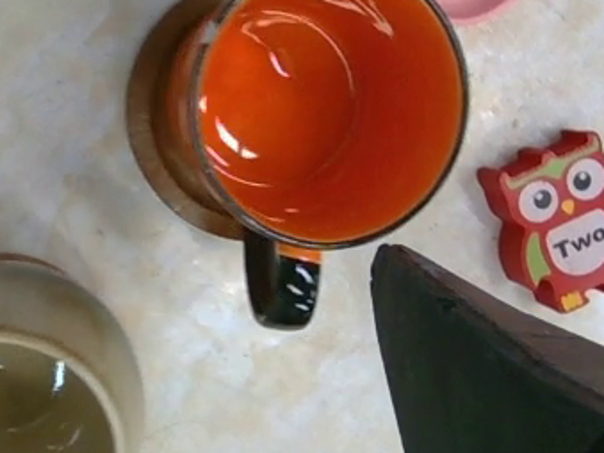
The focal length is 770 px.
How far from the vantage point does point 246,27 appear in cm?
30.5

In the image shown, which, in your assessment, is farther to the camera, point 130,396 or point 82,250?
point 82,250

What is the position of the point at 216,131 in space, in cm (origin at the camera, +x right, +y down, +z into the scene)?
(-3.5, -3.9, 31.2)

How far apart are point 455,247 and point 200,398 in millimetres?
131

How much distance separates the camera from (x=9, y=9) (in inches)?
11.41

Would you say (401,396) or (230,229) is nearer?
(401,396)

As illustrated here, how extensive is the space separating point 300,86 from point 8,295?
14.5cm

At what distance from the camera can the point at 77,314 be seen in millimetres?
250

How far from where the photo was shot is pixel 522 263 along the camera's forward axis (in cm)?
35.3

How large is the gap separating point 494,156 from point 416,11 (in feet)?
0.42

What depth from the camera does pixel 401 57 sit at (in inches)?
10.78

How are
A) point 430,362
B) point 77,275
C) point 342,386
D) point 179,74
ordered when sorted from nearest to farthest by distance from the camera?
point 430,362 → point 179,74 → point 77,275 → point 342,386

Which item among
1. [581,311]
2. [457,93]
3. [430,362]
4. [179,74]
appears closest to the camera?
[430,362]

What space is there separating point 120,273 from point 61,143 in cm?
6.1

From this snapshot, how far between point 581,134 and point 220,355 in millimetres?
182

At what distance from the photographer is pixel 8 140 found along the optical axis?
29.8 centimetres

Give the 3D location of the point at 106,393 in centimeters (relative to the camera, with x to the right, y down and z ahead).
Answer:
(-6.0, 5.1, 23.3)

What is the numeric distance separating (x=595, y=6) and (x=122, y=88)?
0.691ft

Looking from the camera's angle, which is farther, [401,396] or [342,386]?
[342,386]

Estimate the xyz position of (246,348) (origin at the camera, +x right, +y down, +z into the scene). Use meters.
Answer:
(-0.025, 0.053, 0.343)

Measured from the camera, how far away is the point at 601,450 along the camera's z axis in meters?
0.08

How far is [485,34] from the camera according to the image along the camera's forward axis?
1.144 feet

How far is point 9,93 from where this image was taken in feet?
0.97
